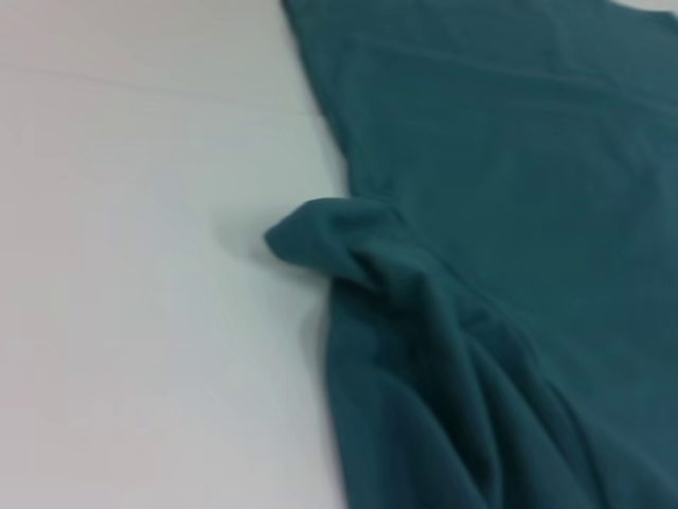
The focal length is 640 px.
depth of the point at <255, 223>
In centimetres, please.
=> 29.4 centimetres.
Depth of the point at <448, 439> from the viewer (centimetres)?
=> 24.2 centimetres.
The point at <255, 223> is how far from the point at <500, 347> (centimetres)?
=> 12.2 centimetres.
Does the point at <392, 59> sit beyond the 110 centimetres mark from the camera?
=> Nope.
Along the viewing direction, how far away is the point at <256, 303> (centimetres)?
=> 26.4 centimetres.
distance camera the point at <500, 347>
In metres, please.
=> 0.283 metres.
